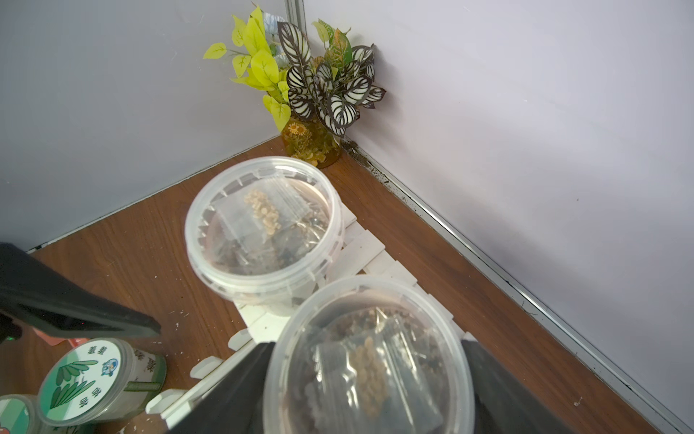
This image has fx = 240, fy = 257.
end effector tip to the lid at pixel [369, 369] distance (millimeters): 17
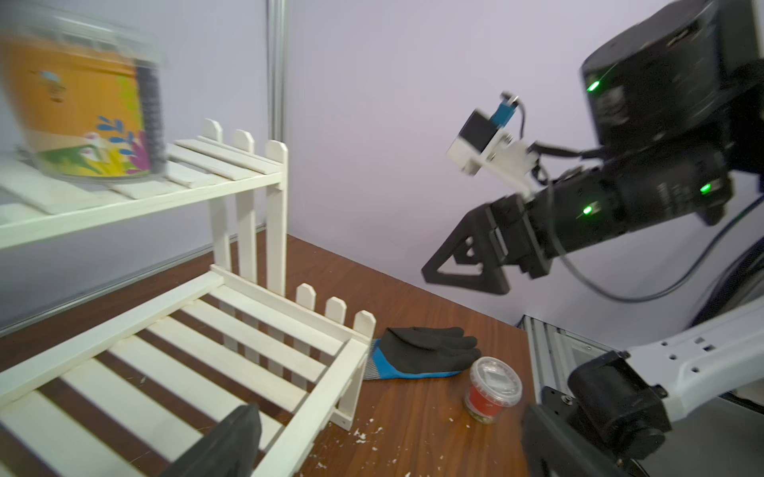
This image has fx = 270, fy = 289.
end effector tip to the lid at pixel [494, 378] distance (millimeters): 347
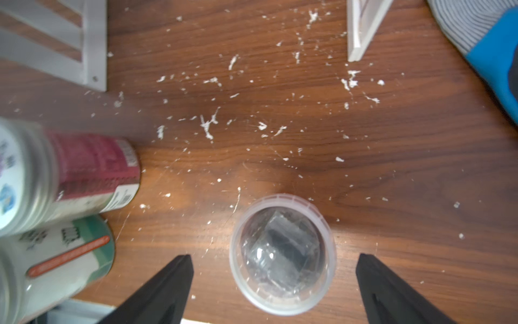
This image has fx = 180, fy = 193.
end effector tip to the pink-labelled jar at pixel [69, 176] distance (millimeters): 184
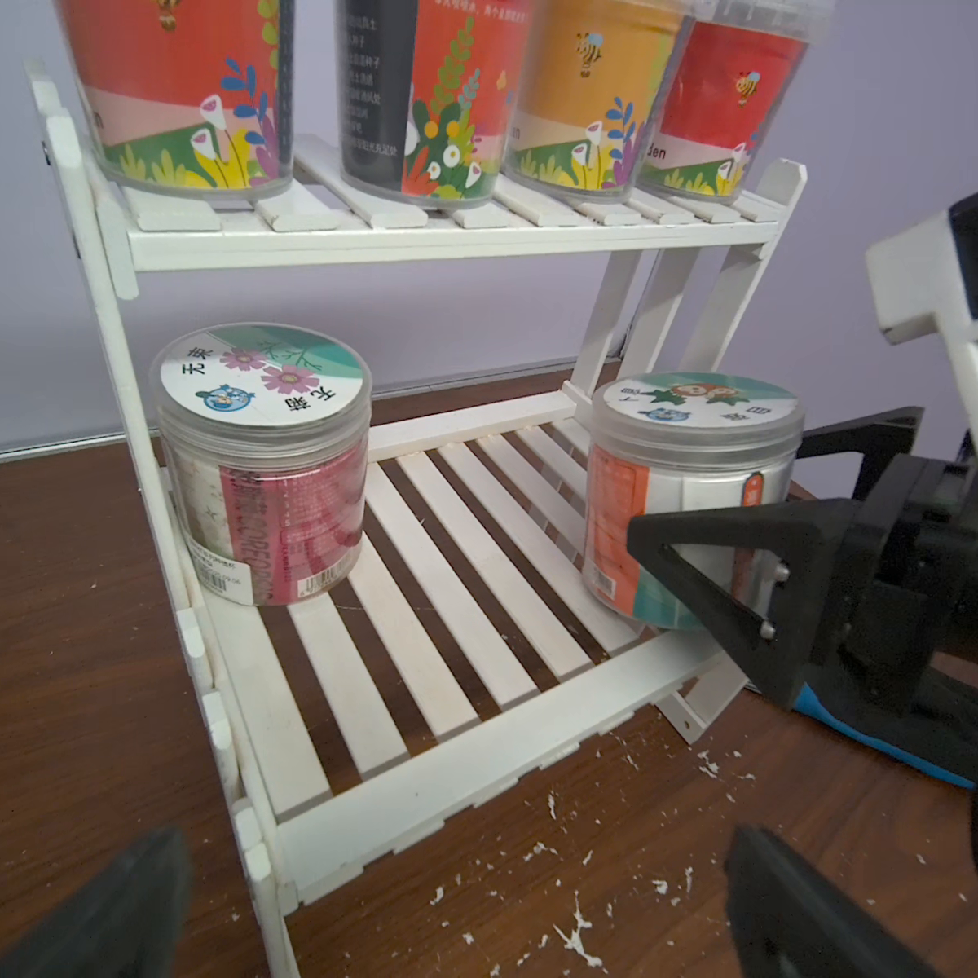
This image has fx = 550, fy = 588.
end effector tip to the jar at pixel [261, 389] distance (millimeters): 161
